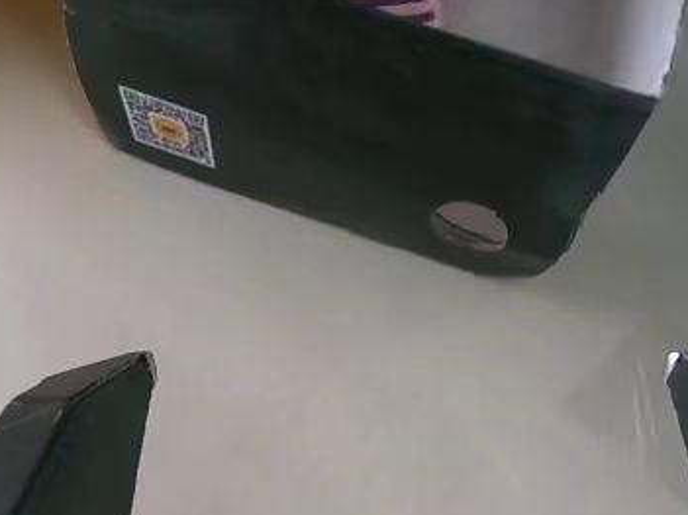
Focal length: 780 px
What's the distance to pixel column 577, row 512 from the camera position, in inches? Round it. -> 7 inches
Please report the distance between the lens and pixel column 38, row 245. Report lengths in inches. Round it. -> 8 inches
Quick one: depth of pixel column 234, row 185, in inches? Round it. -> 8 inches
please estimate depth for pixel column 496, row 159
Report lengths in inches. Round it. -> 7 inches
